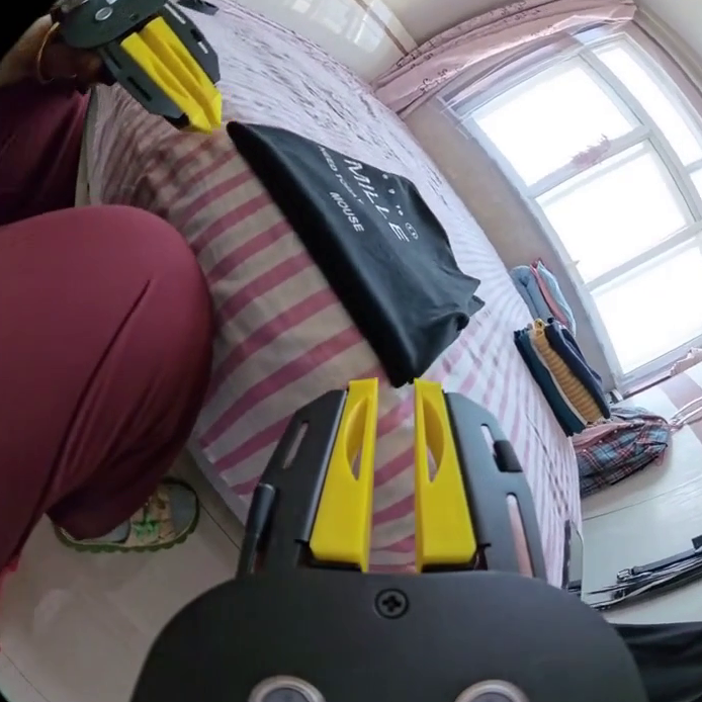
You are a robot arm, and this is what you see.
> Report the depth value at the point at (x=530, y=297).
161.3 centimeters
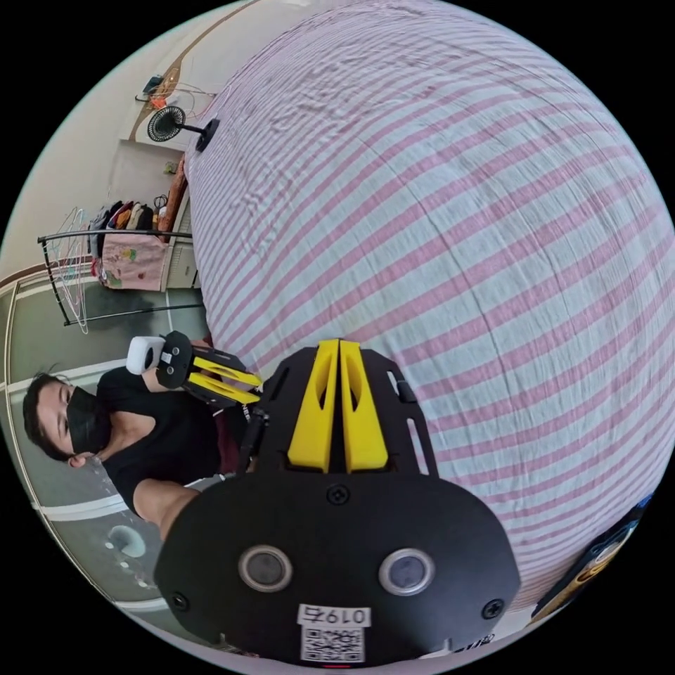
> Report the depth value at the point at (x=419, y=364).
18.5 centimeters
